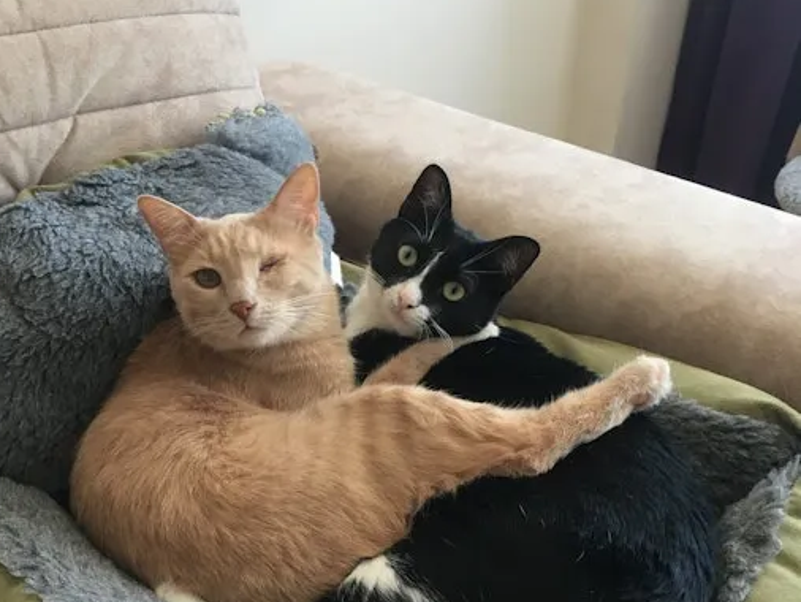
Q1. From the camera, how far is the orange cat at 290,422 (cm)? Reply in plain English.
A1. 111.4 cm.

